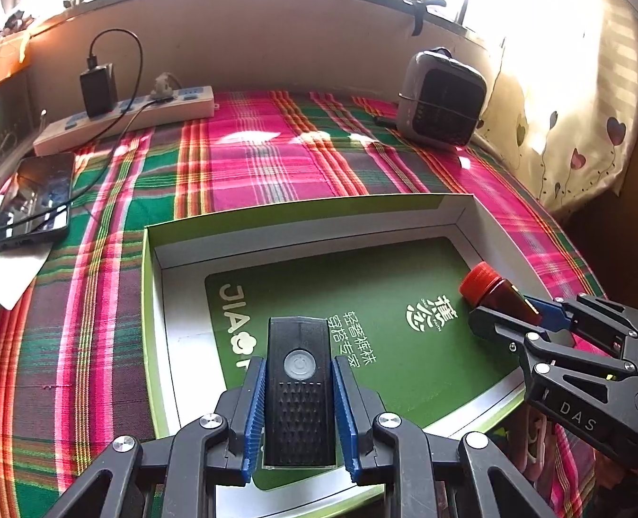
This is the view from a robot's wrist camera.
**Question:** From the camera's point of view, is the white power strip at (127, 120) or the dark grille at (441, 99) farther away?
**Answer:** The dark grille.

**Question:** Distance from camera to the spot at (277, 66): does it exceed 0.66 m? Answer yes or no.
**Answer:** No.

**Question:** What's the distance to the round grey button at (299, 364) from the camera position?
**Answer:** Approximately 11.0 cm.

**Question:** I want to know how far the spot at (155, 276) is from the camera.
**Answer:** Approximately 13.4 cm.

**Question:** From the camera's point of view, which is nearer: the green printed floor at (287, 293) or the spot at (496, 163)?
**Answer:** The green printed floor at (287, 293).

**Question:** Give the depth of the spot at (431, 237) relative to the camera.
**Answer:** Approximately 22.4 cm.

